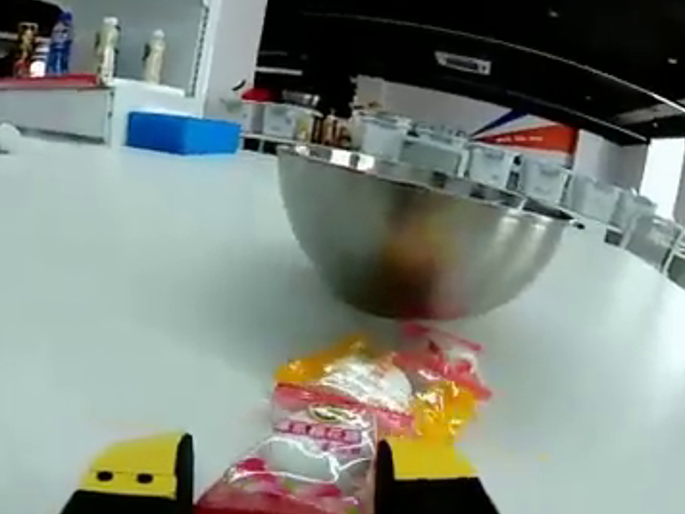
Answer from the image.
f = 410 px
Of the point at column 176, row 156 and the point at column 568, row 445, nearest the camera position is the point at column 568, row 445.
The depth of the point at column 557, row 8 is 313.0 cm.
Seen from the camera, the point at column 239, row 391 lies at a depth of 15.4 cm.
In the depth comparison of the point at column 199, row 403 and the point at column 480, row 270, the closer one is the point at column 199, row 403.
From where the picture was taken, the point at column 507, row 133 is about 769.7 cm away.
